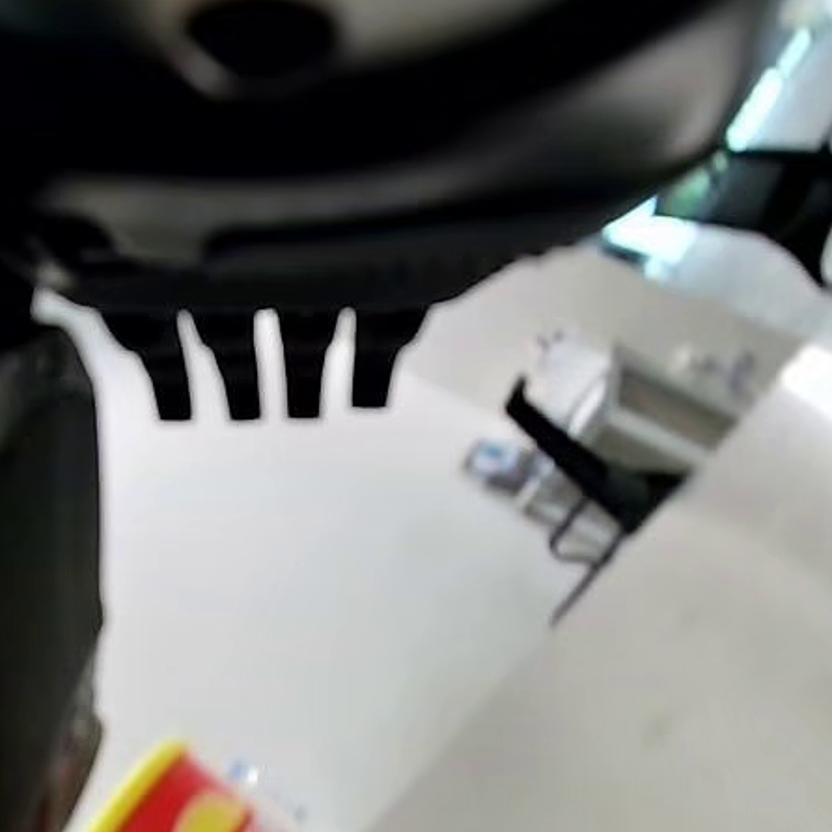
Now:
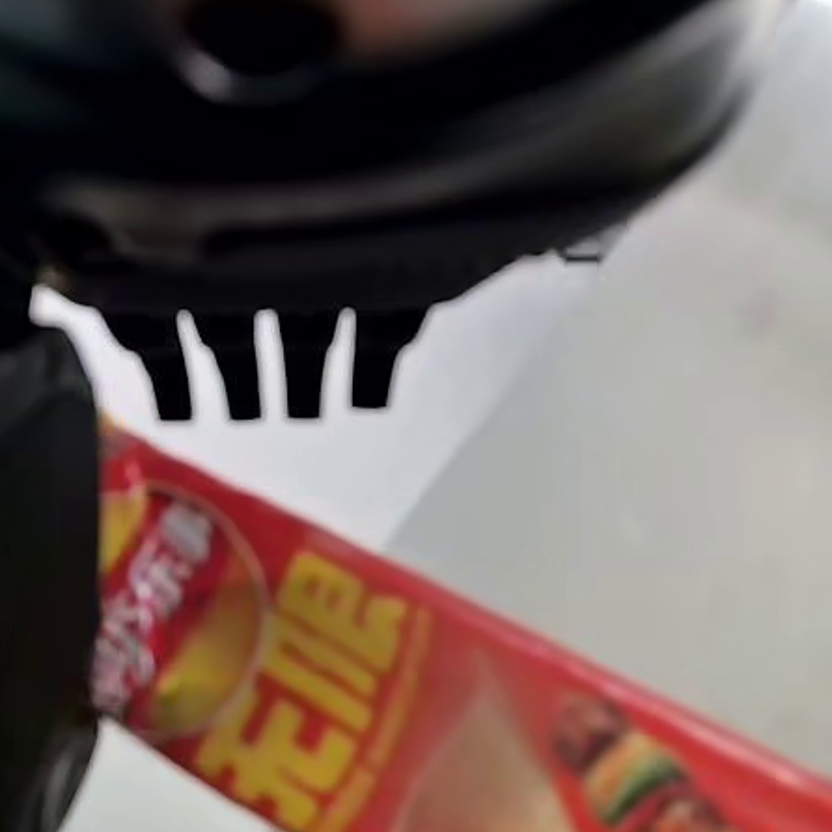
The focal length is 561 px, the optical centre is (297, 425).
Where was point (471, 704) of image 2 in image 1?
out of view
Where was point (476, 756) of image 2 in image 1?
out of view
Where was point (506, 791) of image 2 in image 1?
out of view
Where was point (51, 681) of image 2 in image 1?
on the gripper
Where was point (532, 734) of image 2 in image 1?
out of view
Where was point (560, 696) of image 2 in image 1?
out of view
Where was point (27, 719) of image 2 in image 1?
on the gripper
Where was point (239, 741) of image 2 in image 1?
out of view
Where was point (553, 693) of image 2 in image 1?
out of view
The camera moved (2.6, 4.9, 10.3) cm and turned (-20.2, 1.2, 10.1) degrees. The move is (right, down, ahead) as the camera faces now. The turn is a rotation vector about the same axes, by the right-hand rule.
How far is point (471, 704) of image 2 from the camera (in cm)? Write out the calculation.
Same point in image 1: out of view, so can't triangulate
Depth ≈ 8.9 cm
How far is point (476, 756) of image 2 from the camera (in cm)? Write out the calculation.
Same point in image 1: out of view, so can't triangulate
Depth ≈ 8.9 cm
